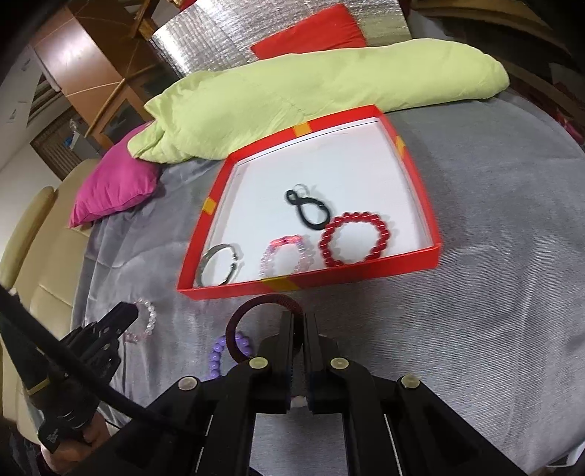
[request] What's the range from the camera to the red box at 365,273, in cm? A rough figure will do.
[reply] Approx. 17 centimeters
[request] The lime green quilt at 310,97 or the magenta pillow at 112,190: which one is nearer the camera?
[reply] The lime green quilt
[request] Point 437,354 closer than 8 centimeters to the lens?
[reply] No
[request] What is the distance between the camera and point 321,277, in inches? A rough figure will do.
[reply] Approx. 7 inches
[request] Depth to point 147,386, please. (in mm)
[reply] Approx. 210 millimeters
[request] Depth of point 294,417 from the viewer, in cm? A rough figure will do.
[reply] Approx. 13 centimeters
